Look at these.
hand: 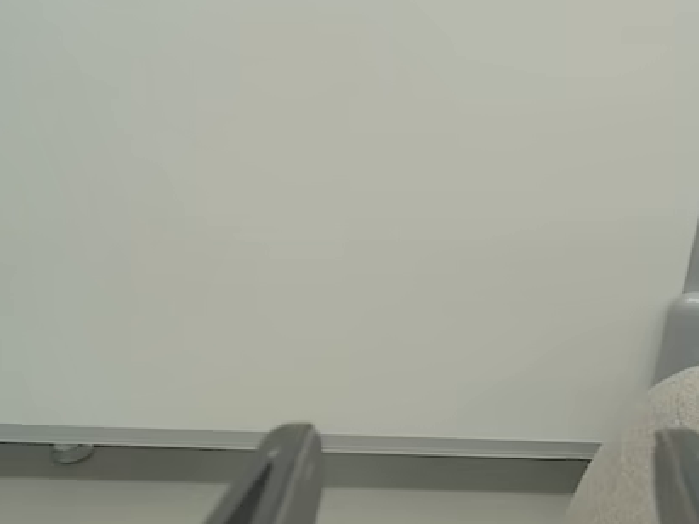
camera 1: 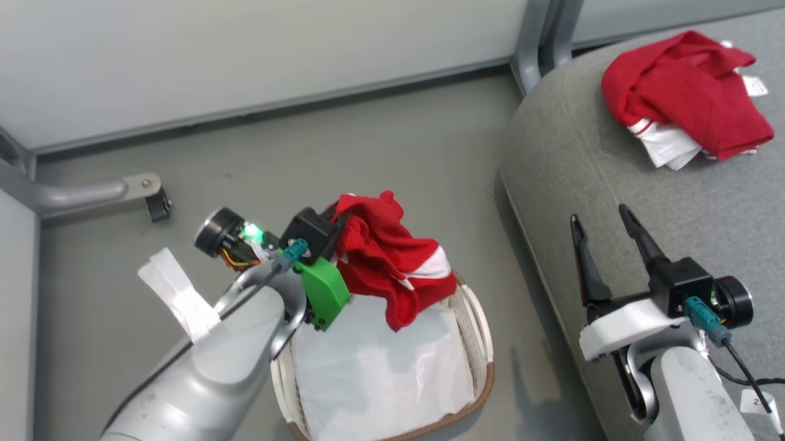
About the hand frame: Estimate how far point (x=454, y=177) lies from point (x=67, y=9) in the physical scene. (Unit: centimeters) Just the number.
29.0
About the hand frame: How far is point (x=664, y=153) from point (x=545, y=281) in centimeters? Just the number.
13.3
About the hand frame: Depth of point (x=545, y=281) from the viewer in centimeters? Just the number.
67.8
